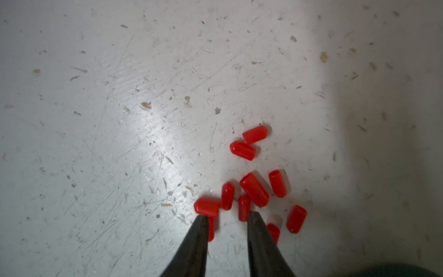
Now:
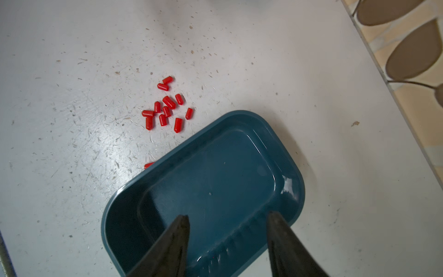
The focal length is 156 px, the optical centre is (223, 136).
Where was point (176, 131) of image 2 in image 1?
hidden
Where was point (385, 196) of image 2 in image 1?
out of view
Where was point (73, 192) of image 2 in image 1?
out of view
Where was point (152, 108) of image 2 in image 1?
[216, 193]
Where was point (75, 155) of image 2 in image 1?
[81, 255]
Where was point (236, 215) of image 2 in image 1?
out of view
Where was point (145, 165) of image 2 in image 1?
out of view
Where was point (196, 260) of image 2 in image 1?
out of view
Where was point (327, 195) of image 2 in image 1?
out of view
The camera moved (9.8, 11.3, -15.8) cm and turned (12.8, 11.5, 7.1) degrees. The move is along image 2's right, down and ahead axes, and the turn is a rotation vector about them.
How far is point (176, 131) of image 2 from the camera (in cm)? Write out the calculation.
Match in image 1: hidden, so can't triangulate
Depth by eye ≈ 25.9 cm
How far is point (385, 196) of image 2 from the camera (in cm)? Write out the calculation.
Match in image 1: out of view, so can't triangulate
Depth by eye ≈ 30.5 cm
